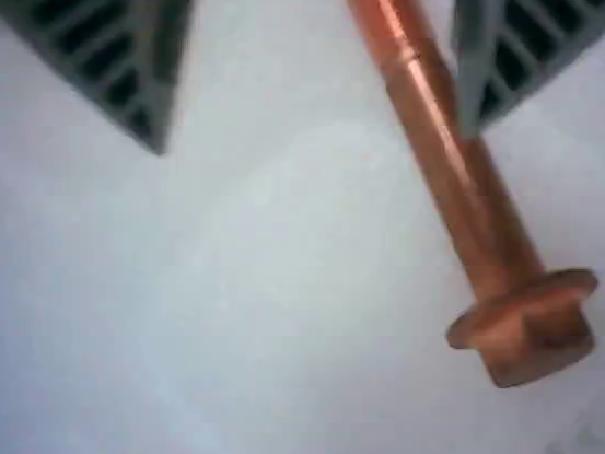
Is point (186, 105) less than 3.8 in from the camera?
no
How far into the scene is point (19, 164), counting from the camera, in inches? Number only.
5.3
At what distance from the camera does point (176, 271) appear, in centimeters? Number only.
15.2
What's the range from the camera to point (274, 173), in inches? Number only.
6.1
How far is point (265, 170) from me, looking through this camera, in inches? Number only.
6.0
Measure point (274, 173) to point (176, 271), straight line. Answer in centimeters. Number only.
4.3
